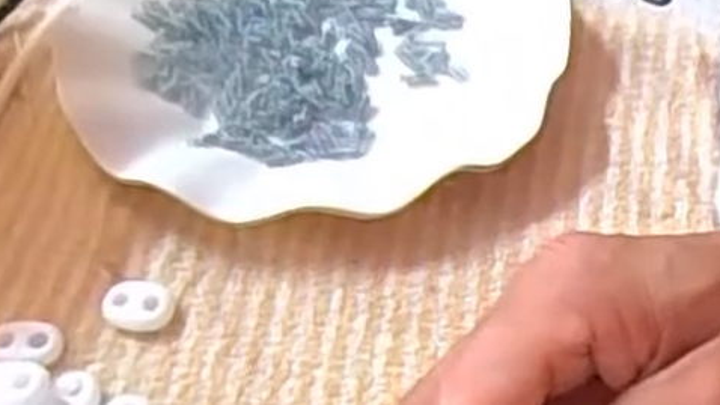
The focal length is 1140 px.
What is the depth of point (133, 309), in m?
0.350
